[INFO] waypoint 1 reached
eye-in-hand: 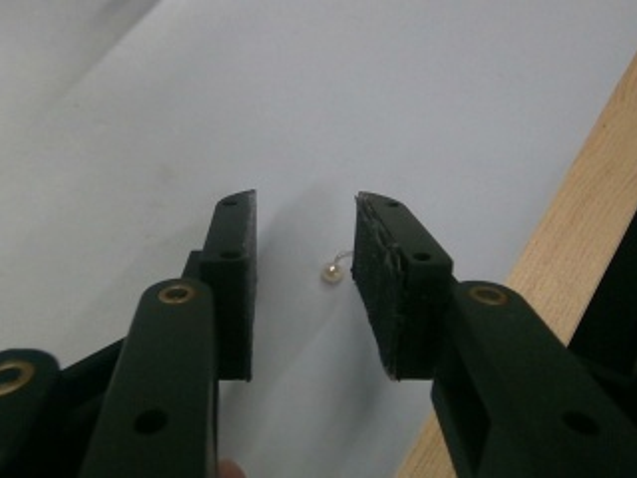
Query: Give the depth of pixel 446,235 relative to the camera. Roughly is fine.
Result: It's about 13 cm away.
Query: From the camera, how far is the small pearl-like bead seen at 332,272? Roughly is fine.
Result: Roughly 12 cm from the viewpoint.
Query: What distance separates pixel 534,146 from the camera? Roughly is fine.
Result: 14 cm or so.
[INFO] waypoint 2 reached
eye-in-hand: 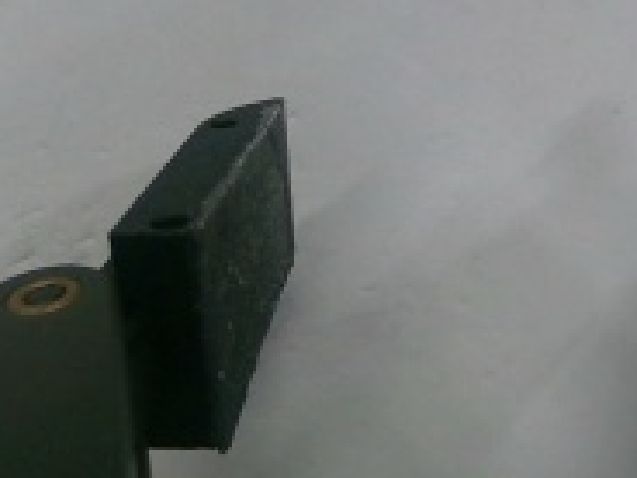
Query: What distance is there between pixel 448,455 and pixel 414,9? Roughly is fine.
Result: Around 8 cm.
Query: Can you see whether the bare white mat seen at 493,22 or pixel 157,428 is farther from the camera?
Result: The bare white mat seen at 493,22 is deeper.
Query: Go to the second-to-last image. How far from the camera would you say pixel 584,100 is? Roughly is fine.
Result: It's roughly 15 cm from the lens.
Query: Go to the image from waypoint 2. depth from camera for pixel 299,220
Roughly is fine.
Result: Somewhere near 12 cm.
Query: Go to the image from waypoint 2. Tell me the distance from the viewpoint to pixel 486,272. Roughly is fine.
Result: It's about 12 cm away.
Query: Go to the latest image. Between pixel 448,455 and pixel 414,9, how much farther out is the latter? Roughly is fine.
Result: My estimate is 3 cm.
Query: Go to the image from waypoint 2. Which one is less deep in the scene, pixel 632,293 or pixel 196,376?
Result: Going with pixel 196,376.
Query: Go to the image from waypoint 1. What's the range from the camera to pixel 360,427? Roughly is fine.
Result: It's about 11 cm away.
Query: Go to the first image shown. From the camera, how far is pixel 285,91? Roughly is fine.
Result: Around 13 cm.
